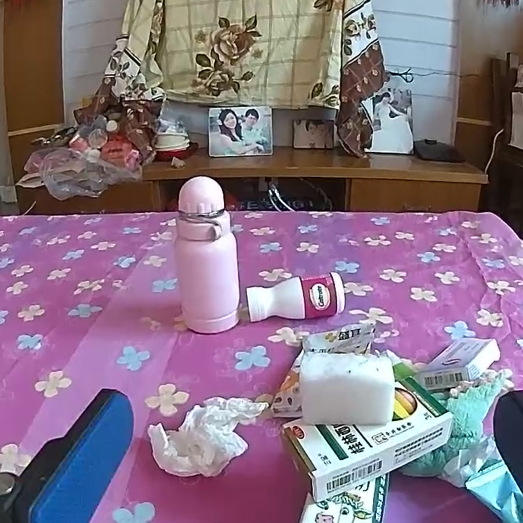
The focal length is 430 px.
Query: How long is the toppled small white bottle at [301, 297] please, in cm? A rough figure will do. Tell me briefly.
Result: Along its longest axis, the toppled small white bottle at [301, 297] measures 11 centimetres.
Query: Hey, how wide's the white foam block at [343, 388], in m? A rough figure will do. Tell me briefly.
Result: For the white foam block at [343, 388], the width is 0.06 metres.
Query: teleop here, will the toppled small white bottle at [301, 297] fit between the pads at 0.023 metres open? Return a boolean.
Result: False
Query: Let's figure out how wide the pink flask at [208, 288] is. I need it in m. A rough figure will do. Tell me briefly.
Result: The pink flask at [208, 288] is approximately 0.07 metres in width.
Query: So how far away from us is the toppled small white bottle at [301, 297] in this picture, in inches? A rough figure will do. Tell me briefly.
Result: The z-distance from the camera to the toppled small white bottle at [301, 297] is 19 inches.
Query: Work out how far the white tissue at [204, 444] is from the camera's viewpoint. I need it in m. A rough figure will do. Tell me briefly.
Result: The distance from the camera to the white tissue at [204, 444] is 0.29 metres.
